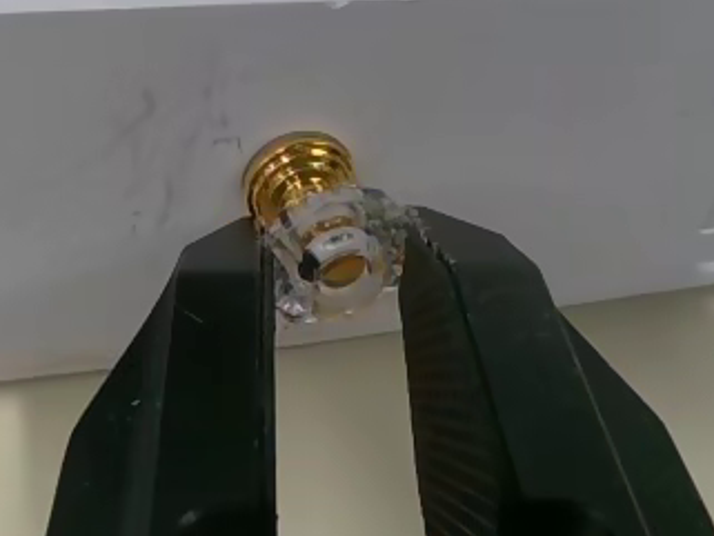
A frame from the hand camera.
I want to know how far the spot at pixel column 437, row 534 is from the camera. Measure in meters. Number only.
0.080
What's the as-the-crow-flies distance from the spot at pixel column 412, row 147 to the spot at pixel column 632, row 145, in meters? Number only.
0.031
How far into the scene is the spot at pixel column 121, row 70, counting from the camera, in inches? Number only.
3.3
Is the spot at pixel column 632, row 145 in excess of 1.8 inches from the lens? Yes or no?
Yes.
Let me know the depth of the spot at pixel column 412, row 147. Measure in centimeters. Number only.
10.0
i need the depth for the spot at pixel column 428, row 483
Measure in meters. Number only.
0.083
